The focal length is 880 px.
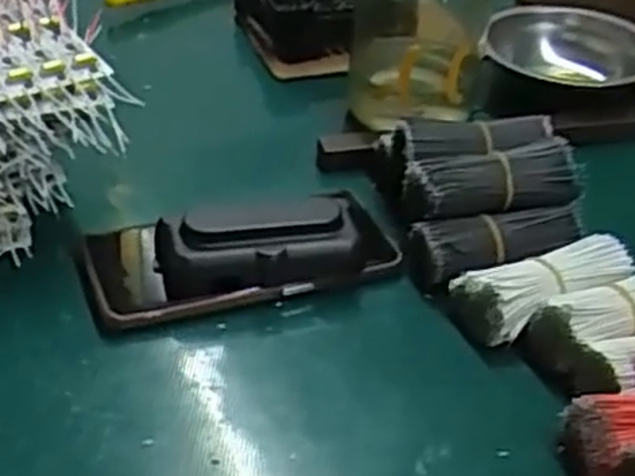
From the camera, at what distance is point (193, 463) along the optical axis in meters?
0.367

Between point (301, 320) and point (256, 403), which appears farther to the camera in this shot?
point (301, 320)

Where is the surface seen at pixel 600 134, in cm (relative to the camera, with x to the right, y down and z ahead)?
(18.7, -6.8, 58.9)

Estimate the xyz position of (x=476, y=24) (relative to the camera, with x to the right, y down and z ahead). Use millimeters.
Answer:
(110, -148, 617)

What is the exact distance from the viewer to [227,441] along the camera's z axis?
0.377 meters

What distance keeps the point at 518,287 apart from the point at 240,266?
138 mm

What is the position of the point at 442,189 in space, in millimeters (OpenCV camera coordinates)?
(66, -26, 467)

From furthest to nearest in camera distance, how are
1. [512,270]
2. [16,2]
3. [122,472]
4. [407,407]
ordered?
[16,2] → [512,270] → [407,407] → [122,472]

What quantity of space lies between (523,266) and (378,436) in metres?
0.121

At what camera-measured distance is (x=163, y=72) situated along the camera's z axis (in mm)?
802

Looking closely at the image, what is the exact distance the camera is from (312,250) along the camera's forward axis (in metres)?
0.450

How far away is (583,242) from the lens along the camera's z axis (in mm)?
461

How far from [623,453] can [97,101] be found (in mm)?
299

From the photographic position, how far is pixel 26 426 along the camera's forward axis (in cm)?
37.5

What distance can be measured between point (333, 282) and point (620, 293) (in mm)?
140

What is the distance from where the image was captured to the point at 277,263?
44.6 centimetres

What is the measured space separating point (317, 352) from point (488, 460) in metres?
0.100

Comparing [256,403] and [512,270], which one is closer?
[256,403]

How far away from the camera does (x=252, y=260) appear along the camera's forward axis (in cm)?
44.2

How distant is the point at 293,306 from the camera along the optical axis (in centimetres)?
45.7

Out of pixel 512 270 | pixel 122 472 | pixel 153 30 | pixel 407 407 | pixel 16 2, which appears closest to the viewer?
pixel 122 472

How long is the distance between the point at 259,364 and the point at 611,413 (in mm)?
159

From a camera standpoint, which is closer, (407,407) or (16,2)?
(407,407)
